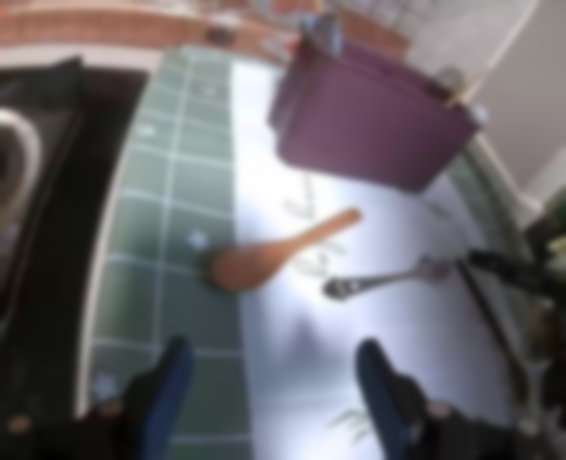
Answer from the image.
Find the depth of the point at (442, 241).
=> 30.9 cm
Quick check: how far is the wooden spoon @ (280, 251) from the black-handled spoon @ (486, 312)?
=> 21.8 cm
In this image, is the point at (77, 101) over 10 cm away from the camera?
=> yes
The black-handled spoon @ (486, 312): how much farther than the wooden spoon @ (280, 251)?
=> 5.4 cm
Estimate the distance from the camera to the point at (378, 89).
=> 22.5 cm
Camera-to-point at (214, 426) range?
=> 14.0 cm
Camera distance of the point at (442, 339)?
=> 23.2 cm
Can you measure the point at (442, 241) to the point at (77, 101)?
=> 36.3 cm
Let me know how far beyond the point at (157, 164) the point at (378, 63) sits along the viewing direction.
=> 6.2 cm
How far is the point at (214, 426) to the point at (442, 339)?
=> 18.8 cm
